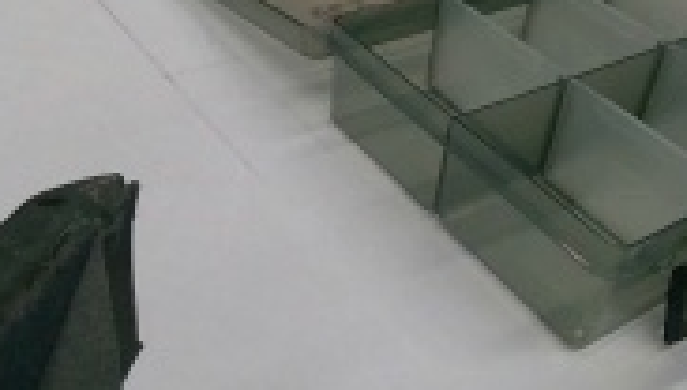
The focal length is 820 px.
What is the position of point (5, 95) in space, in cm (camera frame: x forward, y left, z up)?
(29.8, 12.4, 3.7)

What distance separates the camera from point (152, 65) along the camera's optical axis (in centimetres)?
32.0

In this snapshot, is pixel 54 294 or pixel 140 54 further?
pixel 140 54

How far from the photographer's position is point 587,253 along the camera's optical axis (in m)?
0.20

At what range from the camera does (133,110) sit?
296 mm

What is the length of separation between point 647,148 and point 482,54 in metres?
0.07

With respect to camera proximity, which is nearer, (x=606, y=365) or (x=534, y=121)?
(x=606, y=365)

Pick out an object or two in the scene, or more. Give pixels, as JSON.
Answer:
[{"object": "box", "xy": [643, 99]}]

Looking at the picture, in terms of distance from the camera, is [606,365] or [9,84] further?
[9,84]

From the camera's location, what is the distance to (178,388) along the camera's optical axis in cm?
20.7

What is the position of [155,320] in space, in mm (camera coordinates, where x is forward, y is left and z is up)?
(223, 51, -34)

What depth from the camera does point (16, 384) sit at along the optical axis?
0.221ft

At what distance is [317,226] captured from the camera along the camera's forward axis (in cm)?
25.7

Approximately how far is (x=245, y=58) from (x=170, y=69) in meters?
0.03

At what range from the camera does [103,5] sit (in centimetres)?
35.3

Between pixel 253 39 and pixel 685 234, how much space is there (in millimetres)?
196

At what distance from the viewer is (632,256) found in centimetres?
20.0

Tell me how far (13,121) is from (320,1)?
5.68 inches
